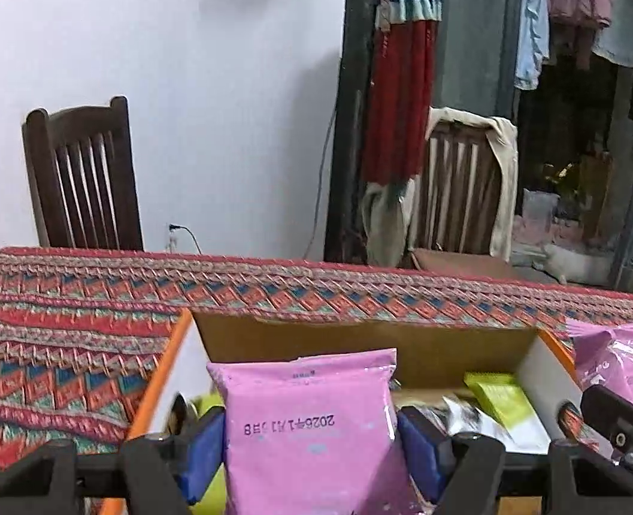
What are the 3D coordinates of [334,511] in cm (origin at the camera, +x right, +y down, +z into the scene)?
(0.5, 7.2, 11.3)

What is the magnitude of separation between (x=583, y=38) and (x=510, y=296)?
2940mm

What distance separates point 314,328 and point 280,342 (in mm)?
32

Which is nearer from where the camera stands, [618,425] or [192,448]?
[192,448]

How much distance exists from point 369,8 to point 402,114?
1.502 feet

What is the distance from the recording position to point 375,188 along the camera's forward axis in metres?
1.577

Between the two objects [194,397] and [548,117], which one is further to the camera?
[548,117]

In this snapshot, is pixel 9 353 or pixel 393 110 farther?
pixel 393 110

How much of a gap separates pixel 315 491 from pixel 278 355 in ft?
0.873

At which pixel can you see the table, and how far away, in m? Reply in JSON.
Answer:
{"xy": [40, 319], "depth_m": 0.451}

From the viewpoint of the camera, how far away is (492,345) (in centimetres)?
38.4

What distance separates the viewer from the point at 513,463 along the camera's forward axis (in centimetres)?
9.0

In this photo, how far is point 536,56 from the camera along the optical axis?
2.156 metres

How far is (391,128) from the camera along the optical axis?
1428mm

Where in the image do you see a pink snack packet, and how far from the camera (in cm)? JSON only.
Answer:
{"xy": [309, 434], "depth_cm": 13.1}

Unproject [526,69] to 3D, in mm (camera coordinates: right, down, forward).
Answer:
(1157, -1075, 2155)

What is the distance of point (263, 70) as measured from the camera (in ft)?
5.627

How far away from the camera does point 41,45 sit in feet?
2.222

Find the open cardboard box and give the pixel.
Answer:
[369,346]

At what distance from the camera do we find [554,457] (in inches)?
3.20
